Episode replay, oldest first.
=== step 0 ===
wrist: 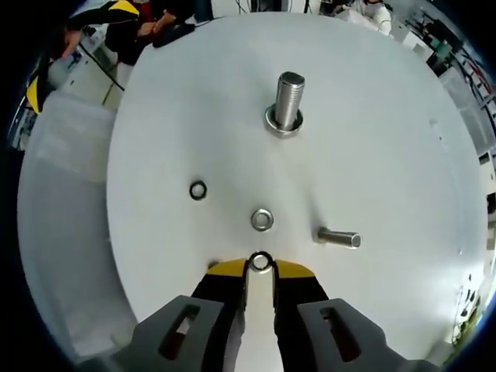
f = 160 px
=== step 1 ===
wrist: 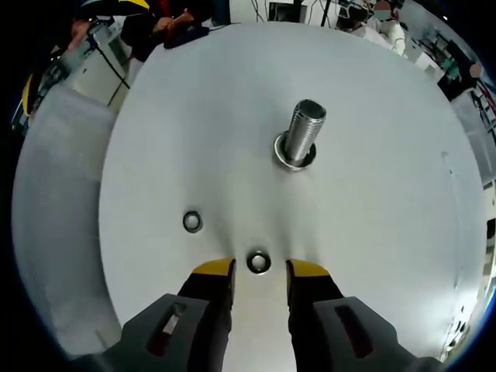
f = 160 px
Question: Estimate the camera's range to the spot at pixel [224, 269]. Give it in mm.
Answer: Approx. 87 millimeters.

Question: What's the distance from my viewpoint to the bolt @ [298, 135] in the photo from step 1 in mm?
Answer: Approx. 96 millimeters.

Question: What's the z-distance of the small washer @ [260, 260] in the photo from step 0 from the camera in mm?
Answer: Approx. 127 millimeters.

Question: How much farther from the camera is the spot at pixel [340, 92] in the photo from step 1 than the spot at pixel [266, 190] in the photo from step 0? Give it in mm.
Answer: 25 millimeters.

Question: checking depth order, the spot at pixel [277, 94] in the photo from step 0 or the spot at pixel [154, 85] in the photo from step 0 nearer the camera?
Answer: The spot at pixel [277, 94] in the photo from step 0.

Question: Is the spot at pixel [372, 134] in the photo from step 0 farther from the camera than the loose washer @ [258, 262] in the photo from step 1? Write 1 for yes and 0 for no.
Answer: 1

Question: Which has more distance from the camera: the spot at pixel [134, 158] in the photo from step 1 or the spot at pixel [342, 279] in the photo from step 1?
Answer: The spot at pixel [134, 158] in the photo from step 1.

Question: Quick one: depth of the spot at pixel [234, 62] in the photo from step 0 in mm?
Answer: Approx. 184 millimeters.

